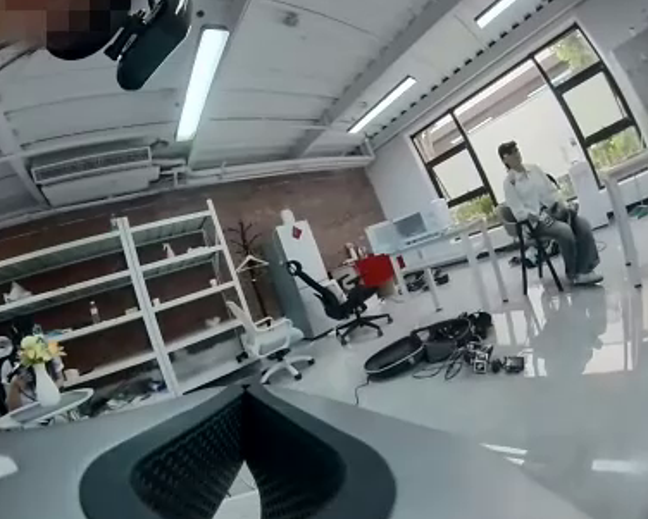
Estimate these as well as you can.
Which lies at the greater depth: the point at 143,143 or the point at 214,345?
the point at 214,345
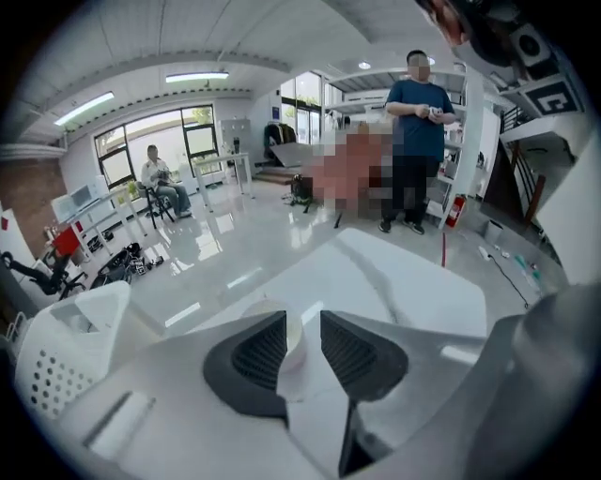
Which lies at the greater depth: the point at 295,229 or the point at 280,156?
the point at 280,156
